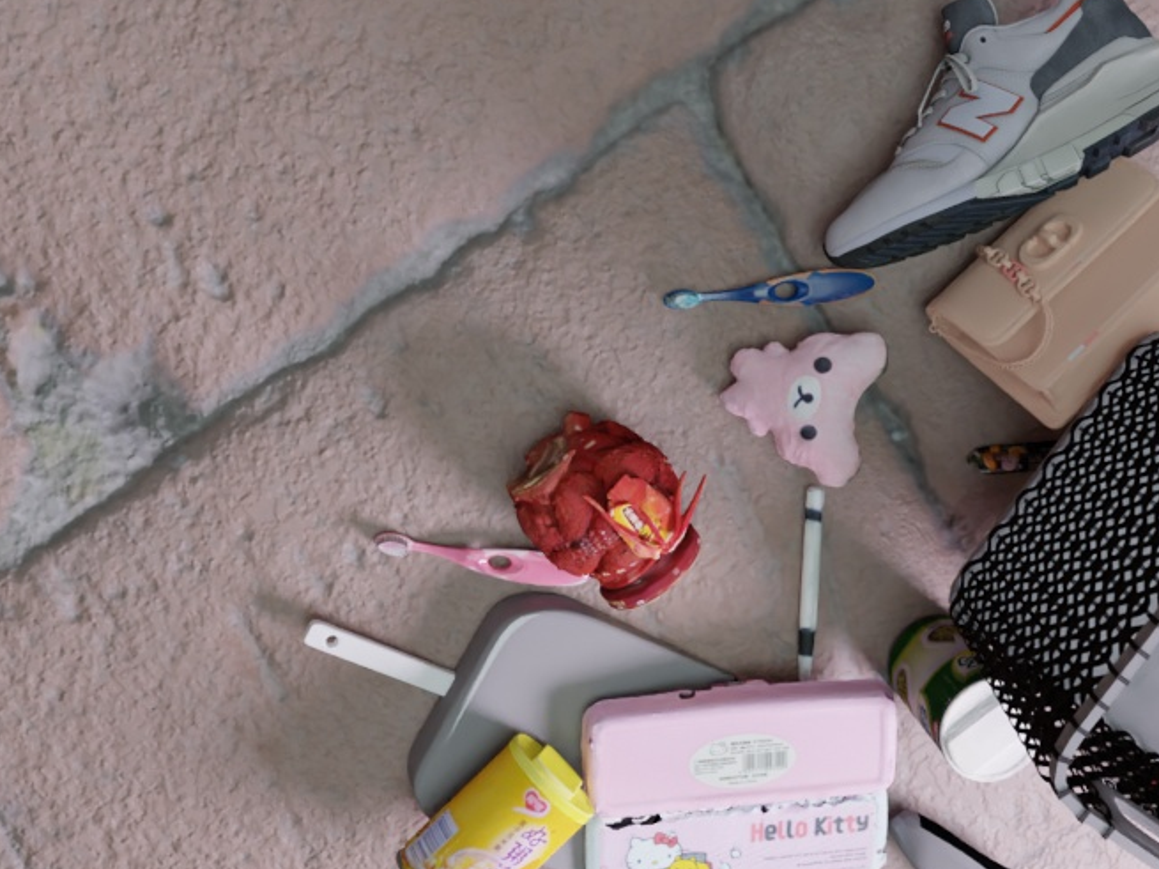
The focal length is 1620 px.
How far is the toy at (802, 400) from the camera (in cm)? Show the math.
Opposite edges: (728, 363), (886, 363)
Physical size across the line of sight ≈ 9.7 cm
Size in the image = 886 - 728 = 158 px
Distance = focal length × physical size / size in the image = 1620 × 9.7 / 158 = 99.5 cm
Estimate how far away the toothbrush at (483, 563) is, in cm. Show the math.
Opposite edges: (373, 542), (590, 577)
Physical size across the line of sight ≈ 13.5 cm
Size in the image = √((590 - 373)² + (577 - 542)²) = 220 px
Distance = focal length × physical size / size in the image = 1620 × 13.5 / 220 = 99.4 cm
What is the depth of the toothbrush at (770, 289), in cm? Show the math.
Opposite edges: (662, 301), (875, 282)
Physical size across the line of sight ≈ 13.2 cm
Size in the image = √((875 - 662)² + (301 - 282)²) = 214 px
Distance = focal length × physical size / size in the image = 1620 × 13.2 / 214 = 99.9 cm
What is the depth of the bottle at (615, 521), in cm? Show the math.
Opposite edges: (529, 449), (691, 566)
Physical size across the line of sight ≈ 11.9 cm
Size in the image = √((691 - 529)² + (566 - 449)²) = 200 px
Distance = focal length × physical size / size in the image = 1620 × 11.9 / 200 = 96.4 cm
